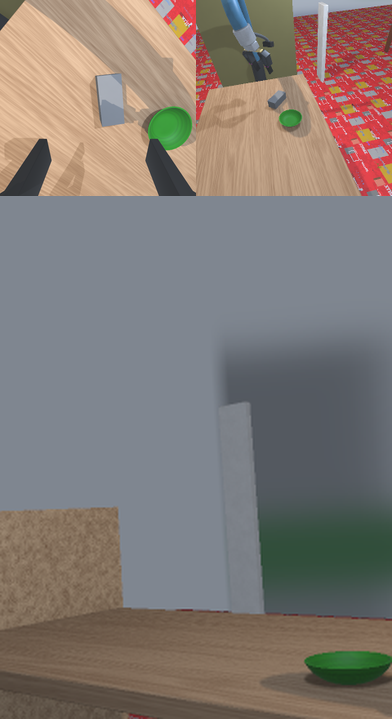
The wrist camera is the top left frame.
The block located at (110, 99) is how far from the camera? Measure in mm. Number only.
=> 238
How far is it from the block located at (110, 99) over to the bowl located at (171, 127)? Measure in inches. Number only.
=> 7.1
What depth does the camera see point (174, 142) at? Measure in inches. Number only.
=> 11.8
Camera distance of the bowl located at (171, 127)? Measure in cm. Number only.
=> 30.5
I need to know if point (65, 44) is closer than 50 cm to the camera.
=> Yes.
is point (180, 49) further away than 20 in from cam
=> No.
